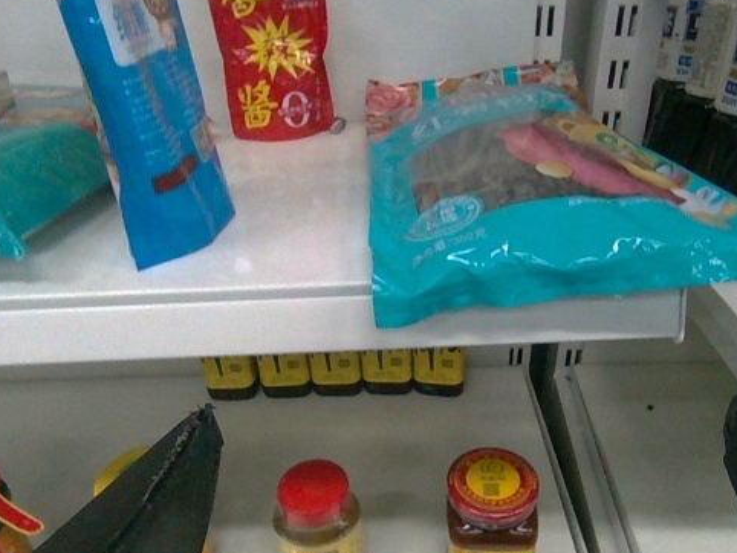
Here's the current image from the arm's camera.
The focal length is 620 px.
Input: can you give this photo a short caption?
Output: a robot gripper reaches toward store shelves stocked with colorful food packets and jars.
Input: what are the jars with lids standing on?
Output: the lower white shelf
Input: Along the viewing direction, how far away is the spot at pixel (x=295, y=483)? Answer in a sentence.
Output: The distance between the lens and the spot at pixel (x=295, y=483) is 18.7 in.
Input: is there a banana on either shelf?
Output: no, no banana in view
Input: How far from the camera would you say the spot at pixel (x=457, y=98) is? Answer in a sentence.
Output: The range from the camera to the spot at pixel (x=457, y=98) is 20.9 in.
